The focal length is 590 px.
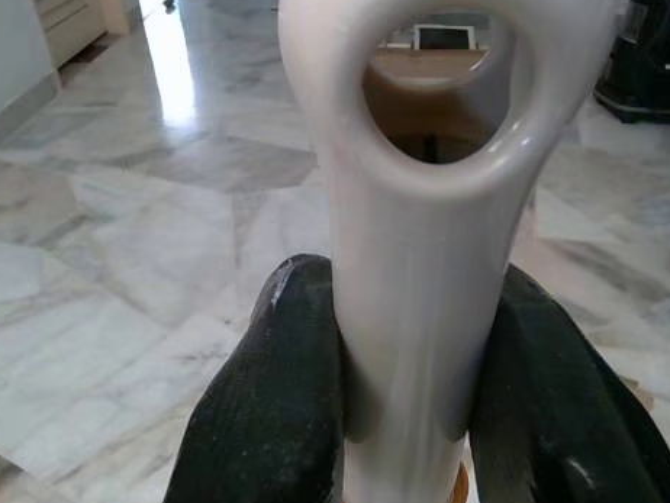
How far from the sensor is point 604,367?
0.226 ft

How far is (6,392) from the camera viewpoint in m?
1.084

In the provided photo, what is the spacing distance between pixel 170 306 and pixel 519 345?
1.237 meters

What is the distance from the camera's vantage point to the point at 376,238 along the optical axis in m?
0.063

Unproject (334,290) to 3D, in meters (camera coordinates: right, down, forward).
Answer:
(0.000, 0.005, 0.074)

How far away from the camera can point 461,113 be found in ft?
0.213

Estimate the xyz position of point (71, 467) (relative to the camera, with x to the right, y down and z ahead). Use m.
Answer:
(-0.417, 0.343, 0.959)

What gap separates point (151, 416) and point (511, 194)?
3.492 feet

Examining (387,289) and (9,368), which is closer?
(387,289)

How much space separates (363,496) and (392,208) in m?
0.056

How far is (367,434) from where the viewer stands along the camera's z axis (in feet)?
0.271

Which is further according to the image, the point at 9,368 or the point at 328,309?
the point at 9,368

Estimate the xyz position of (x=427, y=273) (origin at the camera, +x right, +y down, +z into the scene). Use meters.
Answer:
(0.010, 0.002, 0.063)

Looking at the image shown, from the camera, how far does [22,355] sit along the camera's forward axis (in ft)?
3.789

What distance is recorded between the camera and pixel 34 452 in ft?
3.227

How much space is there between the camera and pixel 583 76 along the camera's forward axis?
0.071 meters

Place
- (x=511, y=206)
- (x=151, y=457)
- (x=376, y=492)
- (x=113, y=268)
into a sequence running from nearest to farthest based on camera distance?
(x=511, y=206) < (x=376, y=492) < (x=151, y=457) < (x=113, y=268)

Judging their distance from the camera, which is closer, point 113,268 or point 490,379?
point 490,379

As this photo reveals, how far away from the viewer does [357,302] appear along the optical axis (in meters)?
0.069

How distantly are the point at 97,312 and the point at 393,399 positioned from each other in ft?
4.182

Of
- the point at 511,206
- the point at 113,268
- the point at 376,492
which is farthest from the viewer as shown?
the point at 113,268

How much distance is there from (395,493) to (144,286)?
1.284 metres

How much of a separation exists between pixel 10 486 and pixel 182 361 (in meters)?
0.326
